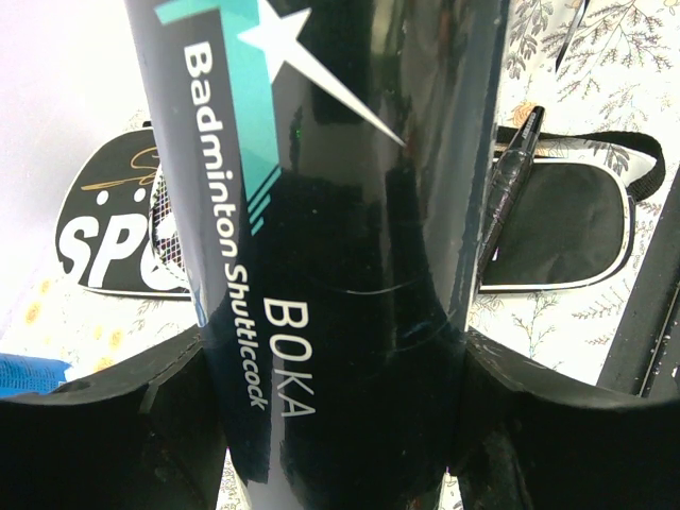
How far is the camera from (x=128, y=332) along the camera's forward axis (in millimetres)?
491

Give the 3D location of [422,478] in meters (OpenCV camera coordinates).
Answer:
(0.018, 0.050, 0.094)

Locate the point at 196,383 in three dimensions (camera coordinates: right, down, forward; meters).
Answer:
(-0.033, 0.028, 0.095)

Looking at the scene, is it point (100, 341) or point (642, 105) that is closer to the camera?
point (642, 105)

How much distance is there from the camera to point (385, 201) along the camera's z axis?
0.062 m

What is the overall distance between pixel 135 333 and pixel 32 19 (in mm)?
432

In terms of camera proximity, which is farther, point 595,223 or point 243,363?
point 595,223

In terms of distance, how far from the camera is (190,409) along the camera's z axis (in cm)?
9.1

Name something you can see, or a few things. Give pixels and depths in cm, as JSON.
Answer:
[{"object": "black tube", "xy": [340, 213], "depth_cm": 6.1}]

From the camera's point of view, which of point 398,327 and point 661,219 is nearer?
point 398,327

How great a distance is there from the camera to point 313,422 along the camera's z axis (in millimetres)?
78

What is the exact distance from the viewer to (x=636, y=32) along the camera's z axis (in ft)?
1.114

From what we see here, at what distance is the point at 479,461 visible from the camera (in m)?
0.090

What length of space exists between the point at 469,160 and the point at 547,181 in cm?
28.7

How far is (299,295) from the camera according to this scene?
6.8 centimetres

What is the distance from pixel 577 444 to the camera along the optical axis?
0.053 m

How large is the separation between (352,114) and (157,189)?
53.3 cm

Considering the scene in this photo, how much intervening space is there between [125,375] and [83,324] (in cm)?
54.2
